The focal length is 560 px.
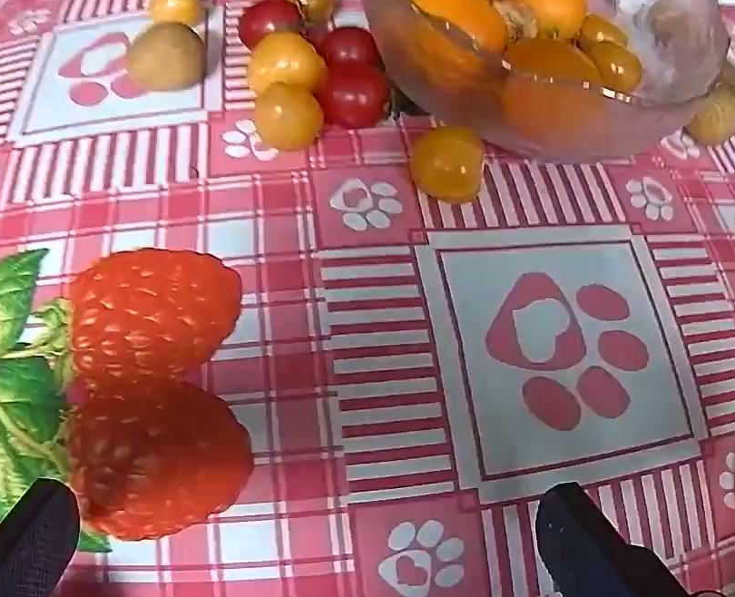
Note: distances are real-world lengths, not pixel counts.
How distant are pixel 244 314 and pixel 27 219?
74mm

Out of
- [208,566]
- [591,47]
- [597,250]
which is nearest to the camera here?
[208,566]

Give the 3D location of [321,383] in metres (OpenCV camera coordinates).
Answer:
(-0.010, 0.019, 0.125)

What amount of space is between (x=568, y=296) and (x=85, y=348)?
12.4 cm

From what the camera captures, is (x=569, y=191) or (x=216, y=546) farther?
(x=569, y=191)

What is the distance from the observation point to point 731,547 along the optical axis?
11.3 centimetres

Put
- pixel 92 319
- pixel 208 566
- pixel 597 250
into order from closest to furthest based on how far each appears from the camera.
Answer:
pixel 208 566 → pixel 92 319 → pixel 597 250

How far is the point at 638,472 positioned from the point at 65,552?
12.8 cm

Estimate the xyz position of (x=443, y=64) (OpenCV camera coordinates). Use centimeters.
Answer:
(2.0, -5.9, 13.3)

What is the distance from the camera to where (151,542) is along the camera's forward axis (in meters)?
0.10

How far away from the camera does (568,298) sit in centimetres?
14.3

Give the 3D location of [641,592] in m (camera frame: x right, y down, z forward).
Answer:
(0.042, 0.043, 0.068)

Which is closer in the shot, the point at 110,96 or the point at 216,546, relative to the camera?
the point at 216,546

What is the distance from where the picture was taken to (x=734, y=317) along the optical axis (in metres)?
0.15

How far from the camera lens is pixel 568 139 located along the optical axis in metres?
0.14

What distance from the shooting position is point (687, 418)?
0.13m

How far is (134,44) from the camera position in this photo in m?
0.15

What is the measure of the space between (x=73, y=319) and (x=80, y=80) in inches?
3.88

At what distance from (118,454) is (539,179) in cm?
13.8

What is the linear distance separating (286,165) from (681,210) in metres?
0.13

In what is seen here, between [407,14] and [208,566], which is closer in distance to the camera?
[208,566]

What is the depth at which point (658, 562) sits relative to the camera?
0.07 metres

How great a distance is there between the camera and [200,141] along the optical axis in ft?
0.52
